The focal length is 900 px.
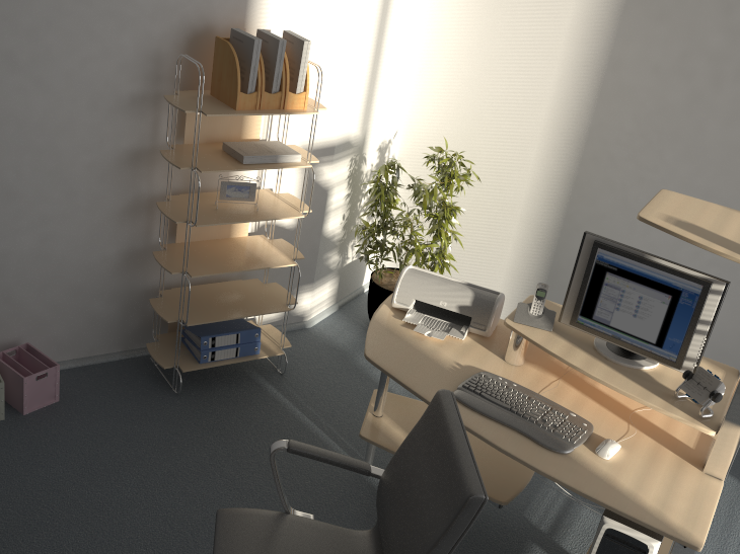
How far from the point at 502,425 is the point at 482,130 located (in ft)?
7.82

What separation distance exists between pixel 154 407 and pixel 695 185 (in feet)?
9.50

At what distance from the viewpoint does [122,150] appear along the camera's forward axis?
397 cm

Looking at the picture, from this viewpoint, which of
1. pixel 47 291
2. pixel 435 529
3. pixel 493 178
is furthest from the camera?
pixel 493 178

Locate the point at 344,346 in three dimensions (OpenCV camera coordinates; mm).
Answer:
(-143, 383, 4928)

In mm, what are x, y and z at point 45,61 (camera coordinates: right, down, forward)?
(-1328, -883, 3604)

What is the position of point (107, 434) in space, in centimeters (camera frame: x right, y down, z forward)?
(-114, 69, 387)

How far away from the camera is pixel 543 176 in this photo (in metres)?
5.01

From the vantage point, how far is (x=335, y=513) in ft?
12.0

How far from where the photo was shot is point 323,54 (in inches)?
171

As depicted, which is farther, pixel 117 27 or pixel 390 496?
pixel 117 27

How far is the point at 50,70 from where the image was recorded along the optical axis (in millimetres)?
3633

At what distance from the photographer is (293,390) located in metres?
4.44

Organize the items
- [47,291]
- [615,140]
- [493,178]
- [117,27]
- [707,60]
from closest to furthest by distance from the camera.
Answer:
1. [117,27]
2. [47,291]
3. [707,60]
4. [615,140]
5. [493,178]

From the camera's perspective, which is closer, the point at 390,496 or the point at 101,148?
the point at 390,496

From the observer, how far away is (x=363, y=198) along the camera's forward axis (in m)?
5.17

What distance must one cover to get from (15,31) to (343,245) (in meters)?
2.22

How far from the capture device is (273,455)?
107 inches

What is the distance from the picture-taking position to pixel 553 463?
298cm

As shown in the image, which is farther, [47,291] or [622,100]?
[622,100]

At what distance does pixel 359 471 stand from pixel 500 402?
68 centimetres

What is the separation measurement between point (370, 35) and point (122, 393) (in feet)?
7.08

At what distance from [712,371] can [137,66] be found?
2.64m
